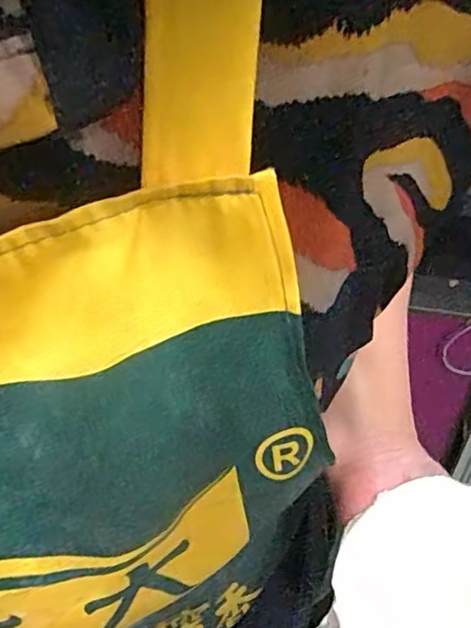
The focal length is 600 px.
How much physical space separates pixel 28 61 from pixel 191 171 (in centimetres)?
4.6

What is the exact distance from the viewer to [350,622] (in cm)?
30.3

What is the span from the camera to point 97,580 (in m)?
0.23

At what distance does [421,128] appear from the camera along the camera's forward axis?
0.770 feet

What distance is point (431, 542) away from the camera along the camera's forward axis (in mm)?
320

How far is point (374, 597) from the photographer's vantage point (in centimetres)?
30.9

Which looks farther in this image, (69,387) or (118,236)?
(69,387)

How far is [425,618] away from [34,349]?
25.8 centimetres

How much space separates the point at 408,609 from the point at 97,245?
0.857 ft

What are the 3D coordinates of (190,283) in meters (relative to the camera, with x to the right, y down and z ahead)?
(-0.013, -0.008, 0.194)

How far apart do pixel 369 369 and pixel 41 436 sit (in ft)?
0.64

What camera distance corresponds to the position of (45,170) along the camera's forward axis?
0.17 metres

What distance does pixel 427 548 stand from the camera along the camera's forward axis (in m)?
0.32

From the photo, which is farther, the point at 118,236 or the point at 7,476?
the point at 7,476

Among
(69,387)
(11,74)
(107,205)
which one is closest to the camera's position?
(11,74)

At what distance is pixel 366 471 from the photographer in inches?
12.68

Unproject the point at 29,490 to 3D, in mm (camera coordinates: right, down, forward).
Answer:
(-70, 62, 211)

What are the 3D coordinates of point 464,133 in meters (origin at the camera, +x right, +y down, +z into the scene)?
(0.092, -0.070, 0.244)

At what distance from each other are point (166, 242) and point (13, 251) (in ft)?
0.14

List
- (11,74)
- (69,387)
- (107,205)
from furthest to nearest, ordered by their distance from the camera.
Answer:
(69,387), (107,205), (11,74)

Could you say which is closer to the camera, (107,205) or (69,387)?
(107,205)

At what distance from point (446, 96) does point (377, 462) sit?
0.19 metres

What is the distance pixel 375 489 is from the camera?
0.32 metres
